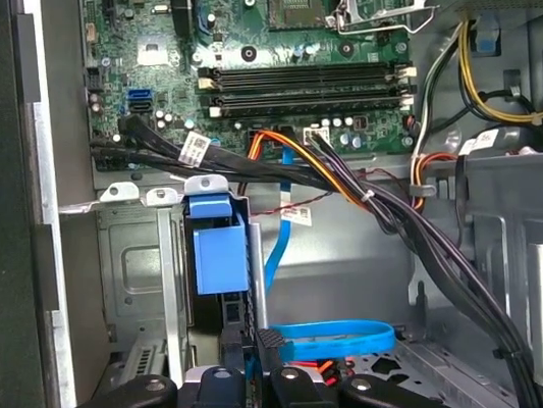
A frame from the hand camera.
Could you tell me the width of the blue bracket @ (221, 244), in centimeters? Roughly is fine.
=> 2
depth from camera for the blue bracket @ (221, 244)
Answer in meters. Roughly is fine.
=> 0.16
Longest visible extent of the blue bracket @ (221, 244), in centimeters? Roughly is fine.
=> 4
